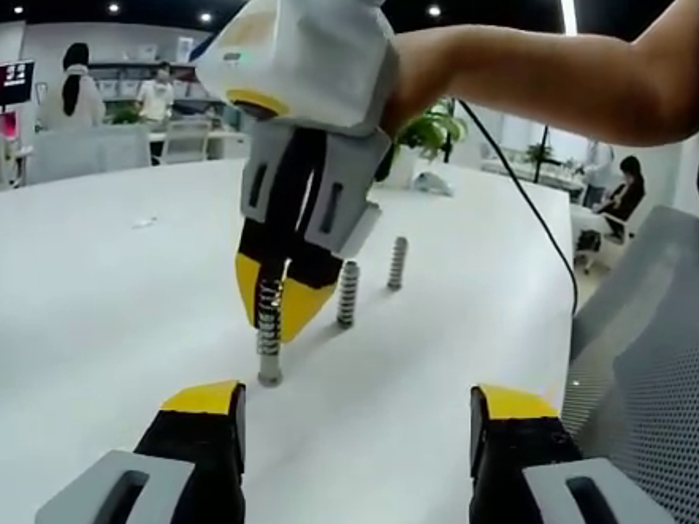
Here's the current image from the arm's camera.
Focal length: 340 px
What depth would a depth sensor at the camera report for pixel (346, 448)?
Roughly 6.9 inches from the viewpoint.

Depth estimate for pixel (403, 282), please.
15.1 inches.

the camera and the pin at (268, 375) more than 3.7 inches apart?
yep

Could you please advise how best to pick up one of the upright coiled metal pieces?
Pinch it gently by its sides.

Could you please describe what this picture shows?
A gripper with yellow-tipped fingers is taking hold of a spring-like metal piece on a white table in an office, with an arm reaching in and people in the background.

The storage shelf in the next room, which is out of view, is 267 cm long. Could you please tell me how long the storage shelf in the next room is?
The storage shelf in the next room is 267 cm long.

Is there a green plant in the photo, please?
Yes, there is.

